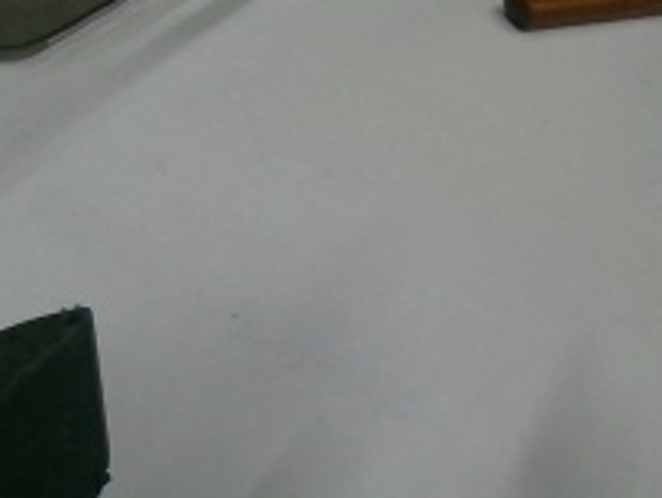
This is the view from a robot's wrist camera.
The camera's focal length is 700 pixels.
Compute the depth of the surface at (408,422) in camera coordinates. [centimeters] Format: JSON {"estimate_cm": 14.0}
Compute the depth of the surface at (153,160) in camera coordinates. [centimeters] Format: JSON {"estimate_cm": 18.5}
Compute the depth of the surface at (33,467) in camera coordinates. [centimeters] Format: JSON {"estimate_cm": 7.1}
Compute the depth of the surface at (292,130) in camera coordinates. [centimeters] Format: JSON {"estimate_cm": 19.7}
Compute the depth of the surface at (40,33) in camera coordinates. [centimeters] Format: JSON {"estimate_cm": 20.8}
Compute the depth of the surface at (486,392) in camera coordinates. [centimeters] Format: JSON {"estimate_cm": 14.7}
